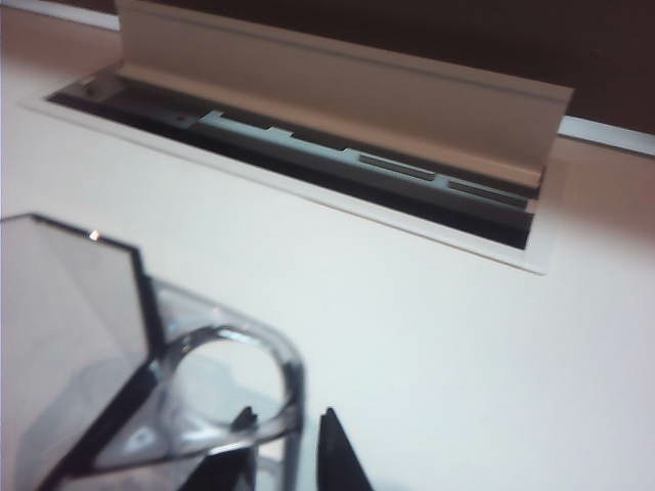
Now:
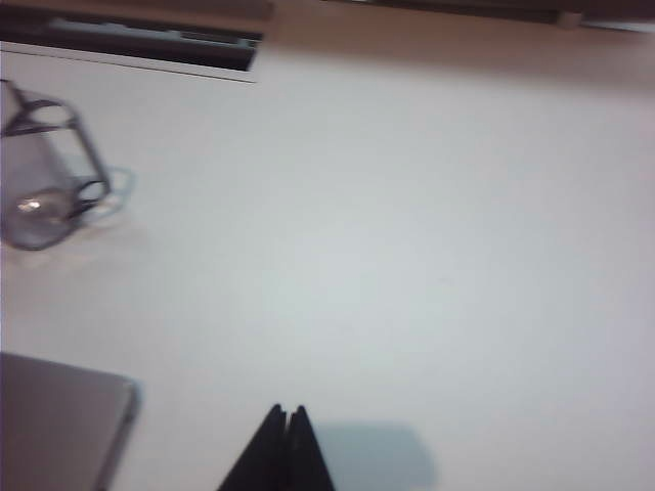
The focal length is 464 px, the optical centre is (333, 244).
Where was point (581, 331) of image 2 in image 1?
out of view
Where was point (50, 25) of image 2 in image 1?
[208, 116]
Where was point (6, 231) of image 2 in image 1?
out of view
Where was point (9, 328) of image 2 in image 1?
out of view
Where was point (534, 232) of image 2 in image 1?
out of view
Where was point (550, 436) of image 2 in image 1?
out of view
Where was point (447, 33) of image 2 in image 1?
out of view
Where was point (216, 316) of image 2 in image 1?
out of view
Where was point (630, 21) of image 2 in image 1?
out of view
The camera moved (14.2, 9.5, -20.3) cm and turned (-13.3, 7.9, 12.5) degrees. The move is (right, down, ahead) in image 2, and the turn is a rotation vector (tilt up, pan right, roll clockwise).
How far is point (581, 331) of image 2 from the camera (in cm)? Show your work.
Same point in image 1: out of view, so can't triangulate
Depth by eye ≈ 31.1 cm
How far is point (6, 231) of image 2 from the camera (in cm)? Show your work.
Same point in image 1: out of view, so can't triangulate
Depth by eye ≈ 34.8 cm
